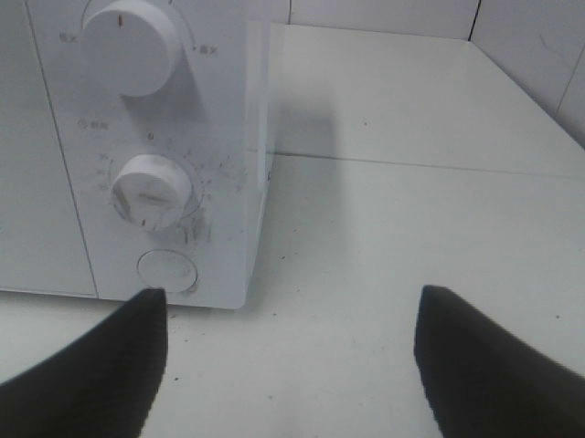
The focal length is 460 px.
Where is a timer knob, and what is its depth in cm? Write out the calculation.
Location: (151, 189)
Endpoints: (118, 175), (184, 208)
Apparent size = √((184 - 118)² + (208 - 175)²) = 74 px
Real size ≈ 3.5 cm
Distance from the camera = focal length · real size / apparent size = 460 · 3.5 / 74 = 21.8 cm
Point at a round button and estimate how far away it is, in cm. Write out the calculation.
Location: (167, 269)
Endpoints: (137, 271), (196, 271)
Apparent size = 196 - 137 = 59 px
Real size ≈ 3.6 cm
Distance from the camera = focal length · real size / apparent size = 460 · 3.6 / 59 = 28.1 cm
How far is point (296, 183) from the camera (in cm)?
46.4
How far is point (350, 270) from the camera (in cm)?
35.8
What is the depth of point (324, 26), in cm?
102.7
